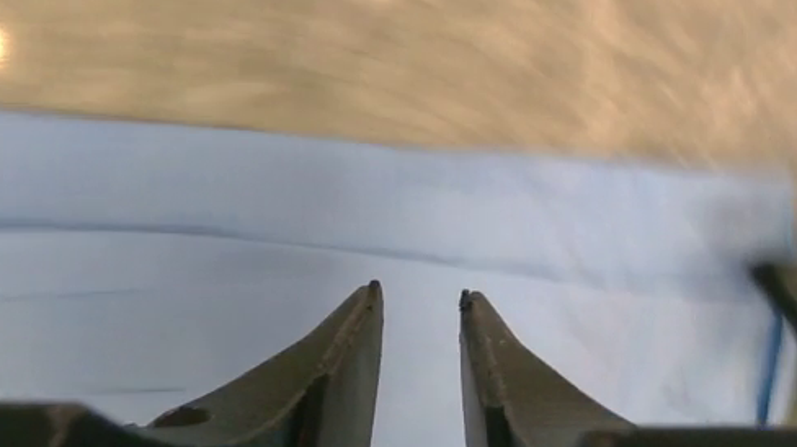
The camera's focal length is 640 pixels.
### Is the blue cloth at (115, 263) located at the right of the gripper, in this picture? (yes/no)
no

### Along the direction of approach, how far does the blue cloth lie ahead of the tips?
Roughly 4.6 cm.

